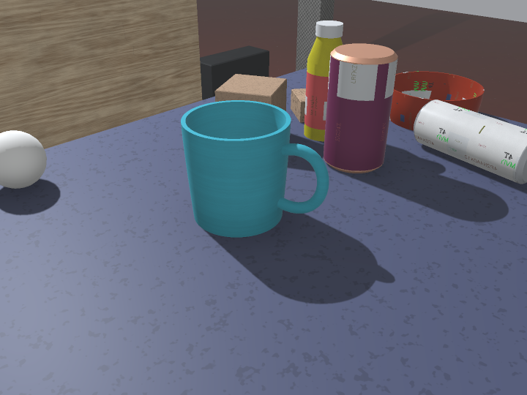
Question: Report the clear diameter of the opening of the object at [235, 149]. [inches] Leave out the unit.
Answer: 3.3

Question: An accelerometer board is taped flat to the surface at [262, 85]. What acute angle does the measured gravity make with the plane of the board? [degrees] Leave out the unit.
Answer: 90

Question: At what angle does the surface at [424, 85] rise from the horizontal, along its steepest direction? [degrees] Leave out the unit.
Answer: 84

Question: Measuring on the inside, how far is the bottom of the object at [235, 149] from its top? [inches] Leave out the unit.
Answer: 3.5

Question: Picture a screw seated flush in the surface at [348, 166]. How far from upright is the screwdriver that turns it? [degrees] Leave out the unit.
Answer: 89

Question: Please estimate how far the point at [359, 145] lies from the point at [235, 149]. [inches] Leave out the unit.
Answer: 7.0

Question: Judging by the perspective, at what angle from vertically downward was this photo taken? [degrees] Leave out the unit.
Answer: 60

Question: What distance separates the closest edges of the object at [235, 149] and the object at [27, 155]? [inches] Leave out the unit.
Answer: 6.1

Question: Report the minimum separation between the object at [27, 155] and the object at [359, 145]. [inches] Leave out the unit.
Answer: 11.3

